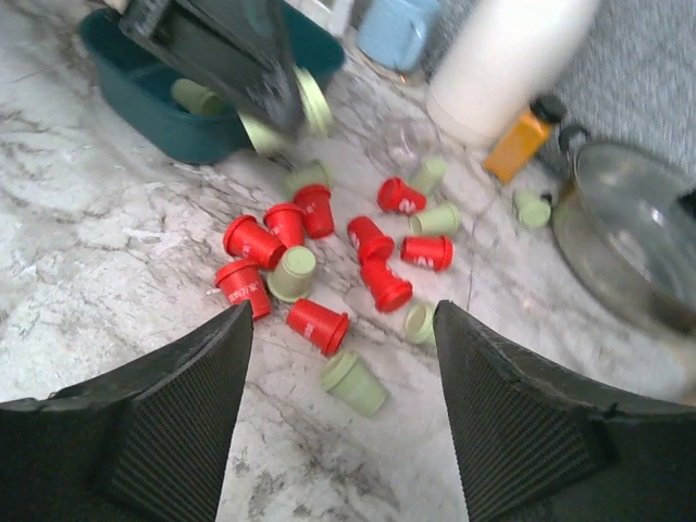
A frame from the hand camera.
Input: Rotate the picture 270 degrees clockwise. Does the red pod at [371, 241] end up above or below the orange bottle at [533, 129]?
A: above
B: below
Output: B
Input: If I flick the orange bottle at [533, 129] sideways toward whichever left-or-right border of the image is farthest, does it go right or left?
A: left
B: right
Output: A
Input: Scrolling through this picture from its lower end, which of the orange bottle at [533, 129] or the red pod do you come across first?
A: the red pod
B: the orange bottle
Output: A
